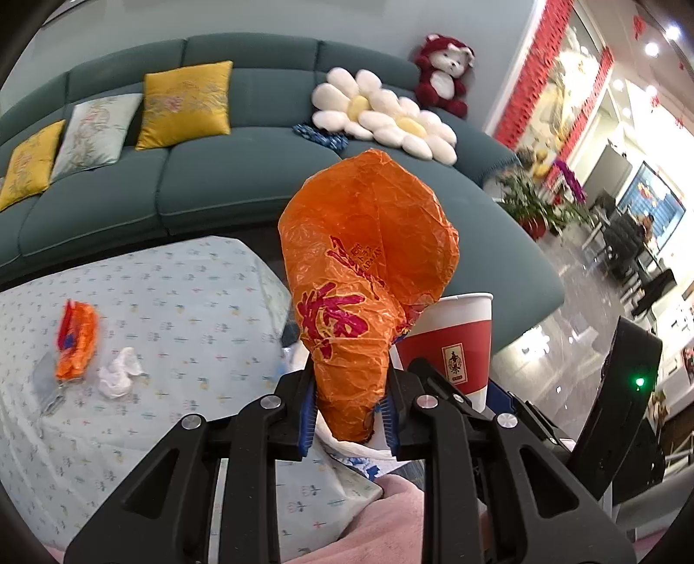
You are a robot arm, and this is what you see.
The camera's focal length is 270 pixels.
Check which of the light floral cloth at <182, 313> and the crumpled orange plastic bag at <364, 277> is farther from the camera.
Answer:
the light floral cloth
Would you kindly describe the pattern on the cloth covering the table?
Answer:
The cloth has a small, scattered, repeating print on a pale background.
Please tell me the depth of point <432, 282> as seen from the camera.
Answer:
10.8 centimeters
Need depth of the teal sofa at <208, 182> from the camera.
Answer:
73.6 centimeters
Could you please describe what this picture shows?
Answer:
A black gripper holds a crumpled orange plastic bag in a living room, with a cloth-covered table, a red and white paper cup, and a long teal sofa with cushions and a teddy bear behind it.
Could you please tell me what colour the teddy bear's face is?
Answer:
The teddy bear's face is white.
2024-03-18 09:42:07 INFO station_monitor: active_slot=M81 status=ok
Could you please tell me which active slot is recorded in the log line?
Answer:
The active slot recorded in the log line is M81.
